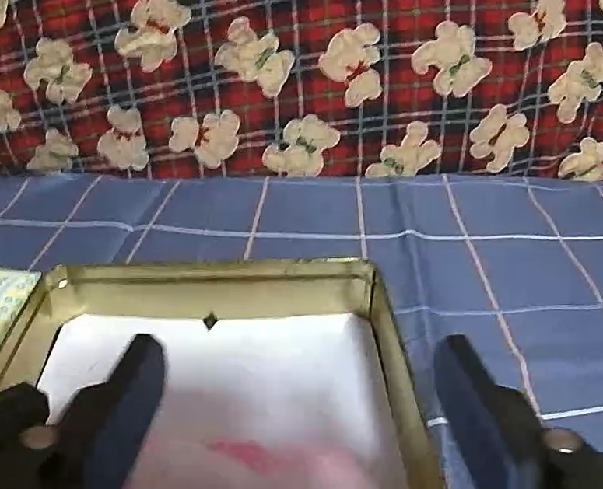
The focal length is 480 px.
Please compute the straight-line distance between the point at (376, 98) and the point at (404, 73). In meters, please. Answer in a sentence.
The point at (404, 73) lies at a distance from the point at (376, 98) of about 0.036m.
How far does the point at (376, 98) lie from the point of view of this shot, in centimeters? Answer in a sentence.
From where the picture was taken, the point at (376, 98) is about 44.1cm away.
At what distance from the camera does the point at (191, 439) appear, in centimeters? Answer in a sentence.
The z-distance from the camera to the point at (191, 439) is 21.7cm.
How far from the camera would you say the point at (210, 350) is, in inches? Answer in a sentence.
The camera is separated from the point at (210, 350) by 10.6in.
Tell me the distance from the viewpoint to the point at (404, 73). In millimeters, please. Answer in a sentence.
The z-distance from the camera to the point at (404, 73) is 424mm.
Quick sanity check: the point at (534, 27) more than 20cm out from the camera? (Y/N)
Y
